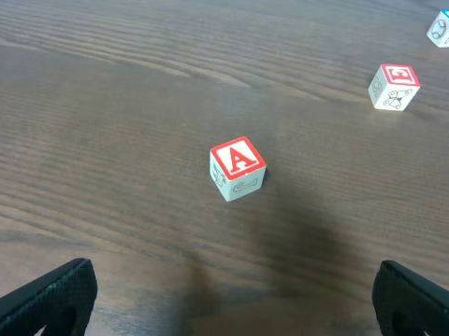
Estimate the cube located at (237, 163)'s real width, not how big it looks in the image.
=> 3.9 cm
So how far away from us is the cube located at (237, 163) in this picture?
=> 20.7 cm
